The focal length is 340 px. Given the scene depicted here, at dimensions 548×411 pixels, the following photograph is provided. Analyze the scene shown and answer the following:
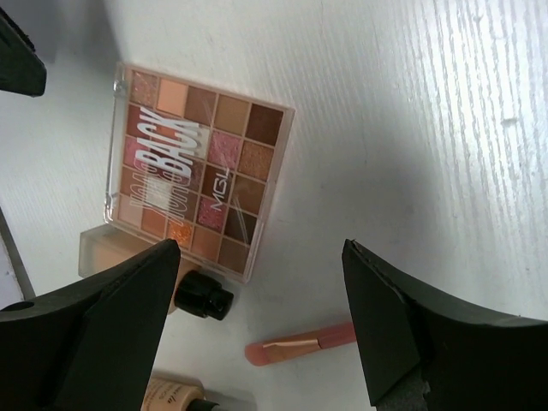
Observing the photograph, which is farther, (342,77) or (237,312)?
(237,312)

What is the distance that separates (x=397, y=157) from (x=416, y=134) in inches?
0.51

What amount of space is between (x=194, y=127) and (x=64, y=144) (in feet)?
0.36

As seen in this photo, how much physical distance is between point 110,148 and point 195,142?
67mm

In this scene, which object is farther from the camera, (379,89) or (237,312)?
(237,312)

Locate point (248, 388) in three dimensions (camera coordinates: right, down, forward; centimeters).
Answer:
(-1.7, 11.9, 22.3)

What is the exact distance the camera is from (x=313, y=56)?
160 millimetres

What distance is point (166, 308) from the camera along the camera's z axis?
13.5 cm

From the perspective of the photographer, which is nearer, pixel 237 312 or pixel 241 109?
pixel 241 109

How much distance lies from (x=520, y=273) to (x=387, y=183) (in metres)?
0.07

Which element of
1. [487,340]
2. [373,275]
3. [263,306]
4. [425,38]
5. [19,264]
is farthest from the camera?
[19,264]

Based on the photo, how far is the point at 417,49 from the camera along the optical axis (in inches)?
5.69

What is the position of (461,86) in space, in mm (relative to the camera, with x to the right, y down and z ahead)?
(80, -53, 142)

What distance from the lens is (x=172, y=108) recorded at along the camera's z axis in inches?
7.55

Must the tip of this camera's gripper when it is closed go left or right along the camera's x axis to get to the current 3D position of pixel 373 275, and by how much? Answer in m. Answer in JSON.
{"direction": "right", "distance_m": 0.038}

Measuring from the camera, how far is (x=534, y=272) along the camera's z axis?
0.15m

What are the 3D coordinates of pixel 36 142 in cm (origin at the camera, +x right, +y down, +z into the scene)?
(-17.2, -4.9, 24.0)

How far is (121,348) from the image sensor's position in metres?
0.10

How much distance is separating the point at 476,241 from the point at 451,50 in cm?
8.5

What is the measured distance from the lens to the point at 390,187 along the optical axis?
162 millimetres

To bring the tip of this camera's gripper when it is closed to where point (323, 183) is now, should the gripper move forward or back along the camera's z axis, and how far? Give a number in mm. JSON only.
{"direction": "forward", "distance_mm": 24}

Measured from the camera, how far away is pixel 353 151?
16.4 cm

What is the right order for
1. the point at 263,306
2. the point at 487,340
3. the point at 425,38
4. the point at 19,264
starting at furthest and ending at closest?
the point at 19,264, the point at 263,306, the point at 425,38, the point at 487,340

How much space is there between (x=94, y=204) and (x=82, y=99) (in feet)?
0.23

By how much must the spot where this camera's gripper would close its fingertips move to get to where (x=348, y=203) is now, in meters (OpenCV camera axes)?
(0.044, -0.020, 0.021)

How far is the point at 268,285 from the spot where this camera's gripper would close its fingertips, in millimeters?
57

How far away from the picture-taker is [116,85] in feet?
0.67
